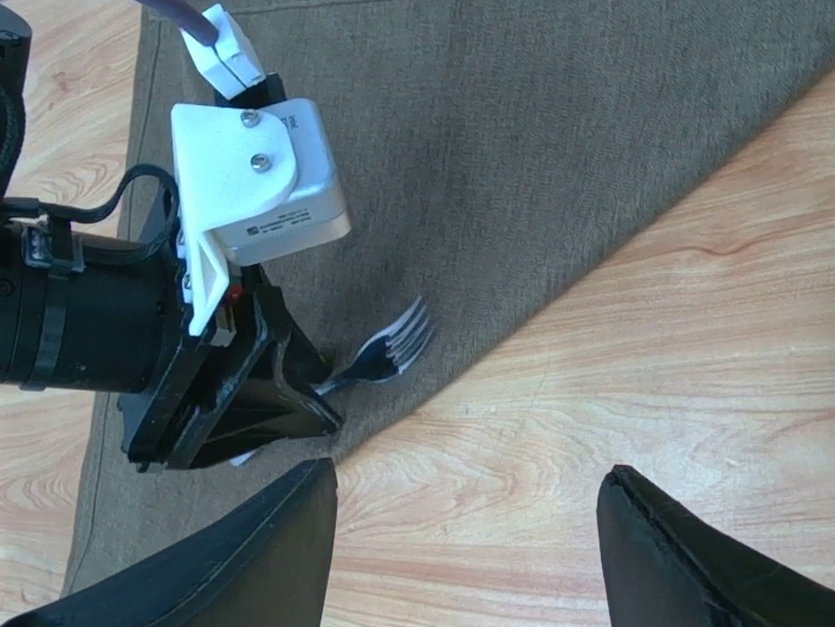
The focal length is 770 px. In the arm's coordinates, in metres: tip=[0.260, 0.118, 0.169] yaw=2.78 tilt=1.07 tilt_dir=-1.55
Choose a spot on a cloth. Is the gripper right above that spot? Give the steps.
Cloth: pixel (541, 94)
Where the gripper would land: (713, 459)
Error right in the picture ≈ -0.067 m
Error up in the picture ≈ 0.153 m
Picture right, in the arm's axes = (cos(yaw), sin(yaw)) = (cos(2.78), sin(2.78)) = (-0.935, 0.354)
Picture up, in the arm's axes = (-sin(yaw), cos(yaw)) = (-0.354, -0.935)
Move = error right * picture right + error up * picture up = -0.067 * (-0.935, 0.354) + 0.153 * (-0.354, -0.935) = (0.008, -0.167) m
New position = tip + move = (0.260, 0.118) + (0.008, -0.167) = (0.268, -0.049) m
Length of the move = sqrt(0.008^2 + (-0.167)^2) = 0.167 m
Lined up (within 0.02 m)? 0.167 >= 0.02, so no
